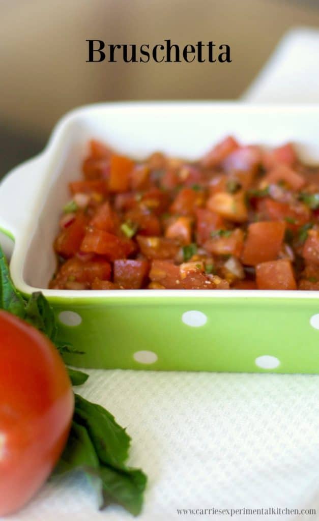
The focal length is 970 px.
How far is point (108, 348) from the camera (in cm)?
35.9
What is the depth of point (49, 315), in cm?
33.6
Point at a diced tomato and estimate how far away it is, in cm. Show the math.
Location: (82, 271)
Opposite edges: (57, 276), (110, 266)
Size in pixels = √((110 − 57)² + (276 − 266)²) = 54 px
Actual size ≈ 2.1 cm
Depth = focal length × actual size ÷ size in pixels = 970 × 2.1 ÷ 54 = 37.7 cm
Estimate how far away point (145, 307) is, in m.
0.339
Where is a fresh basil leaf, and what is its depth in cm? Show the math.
Location: (107, 457)
Opposite edges: (76, 394), (135, 514)
Size in pixels = √((135 − 76)² + (514 − 394)²) = 134 px
Actual size ≈ 4.4 cm
Depth = focal length × actual size ÷ size in pixels = 970 × 4.4 ÷ 134 = 31.9 cm
